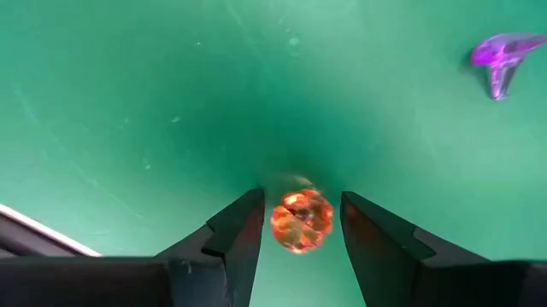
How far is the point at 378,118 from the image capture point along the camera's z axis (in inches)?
3.68

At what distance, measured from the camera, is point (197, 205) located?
0.096 metres

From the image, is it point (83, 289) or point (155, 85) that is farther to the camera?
point (155, 85)

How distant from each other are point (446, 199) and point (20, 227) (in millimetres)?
153

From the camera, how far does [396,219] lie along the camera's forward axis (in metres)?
0.076

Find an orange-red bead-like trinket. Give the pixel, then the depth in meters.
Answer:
(301, 220), 0.101 meters

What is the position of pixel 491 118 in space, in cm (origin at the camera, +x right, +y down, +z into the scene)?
(7.6, -1.3, 9.8)

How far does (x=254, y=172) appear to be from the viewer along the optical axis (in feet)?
0.310

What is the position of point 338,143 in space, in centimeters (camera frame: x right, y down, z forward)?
(2.1, -0.4, 9.4)

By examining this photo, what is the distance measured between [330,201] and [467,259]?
0.049m

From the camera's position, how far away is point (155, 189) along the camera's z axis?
9.3 cm

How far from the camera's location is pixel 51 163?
0.288 feet

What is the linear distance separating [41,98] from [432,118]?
0.126 meters

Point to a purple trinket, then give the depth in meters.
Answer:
(500, 53), 0.092 meters

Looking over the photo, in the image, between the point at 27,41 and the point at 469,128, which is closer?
the point at 27,41

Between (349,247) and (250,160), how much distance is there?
4.3 centimetres

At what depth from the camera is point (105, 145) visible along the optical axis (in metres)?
0.088

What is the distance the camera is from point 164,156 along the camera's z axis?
9.1cm
